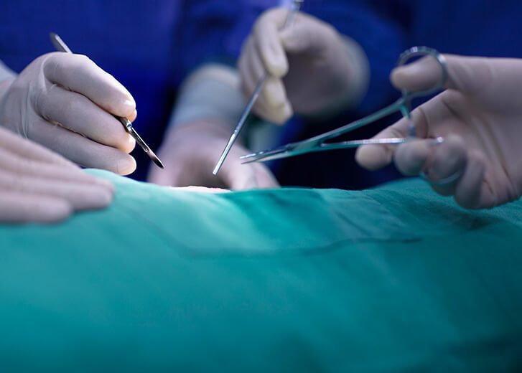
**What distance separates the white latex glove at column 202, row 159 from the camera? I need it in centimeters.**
The white latex glove at column 202, row 159 sits about 73.1 cm away.

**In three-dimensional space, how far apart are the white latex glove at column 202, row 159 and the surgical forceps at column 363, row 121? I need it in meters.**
0.291 m

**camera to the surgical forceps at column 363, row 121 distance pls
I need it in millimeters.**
I'd say 467 mm.

